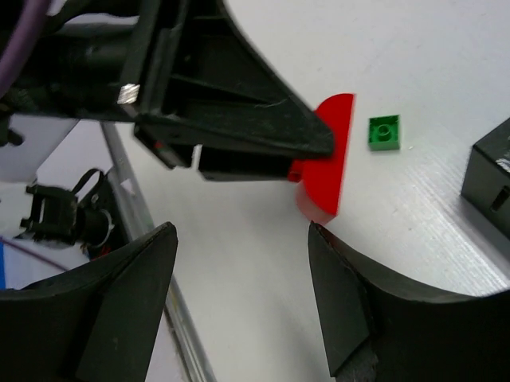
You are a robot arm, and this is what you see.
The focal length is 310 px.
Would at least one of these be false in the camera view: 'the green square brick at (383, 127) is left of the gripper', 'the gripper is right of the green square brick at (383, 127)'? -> yes
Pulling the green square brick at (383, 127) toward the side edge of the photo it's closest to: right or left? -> right
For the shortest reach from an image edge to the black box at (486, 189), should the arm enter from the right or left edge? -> right
